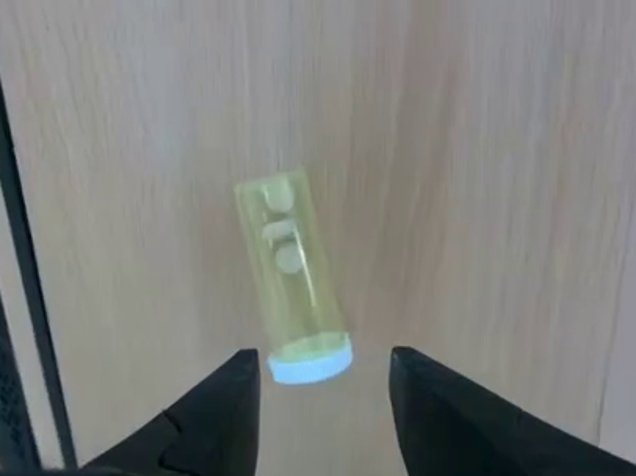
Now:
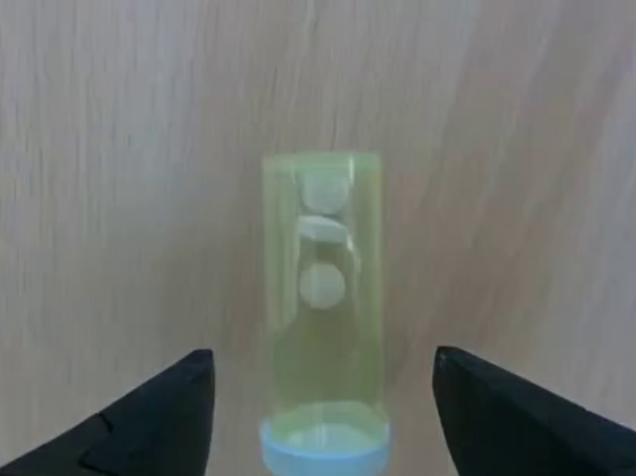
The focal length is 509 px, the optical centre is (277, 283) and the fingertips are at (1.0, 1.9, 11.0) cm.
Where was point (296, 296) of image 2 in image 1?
[274, 271]
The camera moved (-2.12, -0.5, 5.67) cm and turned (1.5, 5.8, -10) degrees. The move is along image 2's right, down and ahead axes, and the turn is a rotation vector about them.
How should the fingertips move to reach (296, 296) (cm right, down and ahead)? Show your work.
In image 1: (274, 271)
Lens distortion: small
Corrected for the turn = (274, 271) rotated by (-1.5, -5.8, 10) degrees = (224, 279)
Parallax in x = 224 - 296 = -72 px
Pixels from centre = 224 - 277 = -53 px
Depth = (focal length * move right - pixels from centre * move ahead) / parallax = (509 * (-2.12) - (-53) * 5.67) / (-72) = (-1079.08 - (-300.51)) / (-72) = -778.57 / (-72) = 10.8 cm
Right of the camera = (x - centre x) * depth / focal length = (296 - 277) * 10.8 / 509 = 0.4 cm
Down from the camera = (y - centre y) * depth / focal length = (296 - 283) * 10.8 / 509 = 0.3 cm
Offset = (right, down, depth) - fingertips = (0.4, 0.3, 10.8) - (1.0, 1.9, 11.0) = (-0.6, -1.6, -0.2) cm
Between the fingers? maybe
